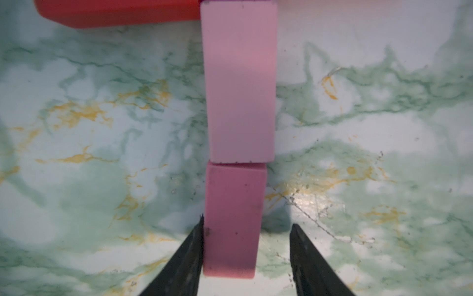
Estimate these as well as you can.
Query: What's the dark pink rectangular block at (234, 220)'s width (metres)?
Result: ~0.027 m
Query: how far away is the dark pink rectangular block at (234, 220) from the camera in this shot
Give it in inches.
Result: ~3.1 in
